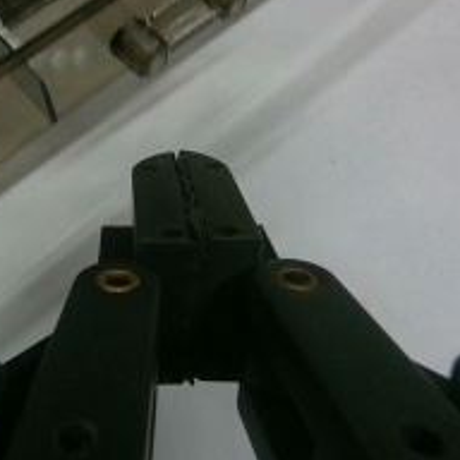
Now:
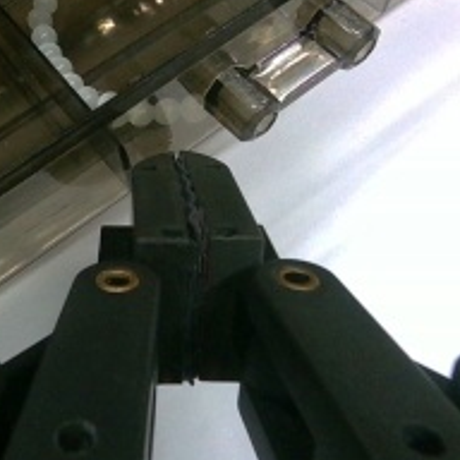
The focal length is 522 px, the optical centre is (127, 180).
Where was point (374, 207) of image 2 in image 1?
[196, 63]
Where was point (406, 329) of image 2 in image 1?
[213, 145]
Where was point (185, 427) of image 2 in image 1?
[39, 226]
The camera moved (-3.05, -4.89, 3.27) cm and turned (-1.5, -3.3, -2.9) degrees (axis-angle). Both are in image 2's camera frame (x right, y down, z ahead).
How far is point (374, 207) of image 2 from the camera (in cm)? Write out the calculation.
In image 1: (196, 63)
Lens distortion: small
With the camera's turn undone = (196, 63) rotated by (1.5, 3.3, 2.9) degrees = (234, 52)
Disparity in y = 52 − 207 = -155 px
Pixels from centre = 52 − 180 = -128 px
Depth = (focal length × move down − pixels from centre × move ahead) ÷ disparity = (522 × (-4.89) − (-128) × 3.27) ÷ (-155) = (-2552.58 − (-418.56)) ÷ (-155) = -2134.02 ÷ (-155) = 13.8 cm
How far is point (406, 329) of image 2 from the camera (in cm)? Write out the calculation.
In image 1: (213, 145)
Lens distortion: small
With the camera's turn undone = (213, 145) rotated by (1.5, 3.3, 2.9) degrees = (246, 136)
Disparity in y = 136 − 329 = -193 px
Pixels from centre = 136 − 180 = -44 px
Depth = (focal length × move down − pixels from centre × move ahead) ÷ disparity = (522 × (-4.89) − (-44) × 3.27) ÷ (-193) = (-2552.58 − (-143.88)) ÷ (-193) = -2408.7 ÷ (-193) = 12.5 cm
